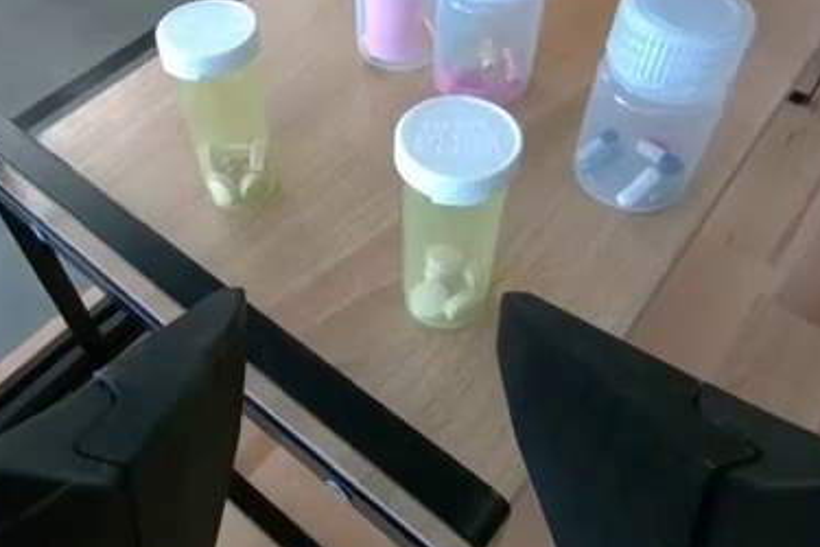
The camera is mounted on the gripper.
Depth of the white cap at pixel x=455, y=134 from the viewer in mm? -> 151 millimeters
Exceeds 50 millimeters in width: the white cap at pixel x=455, y=134? Return a boolean. -> false
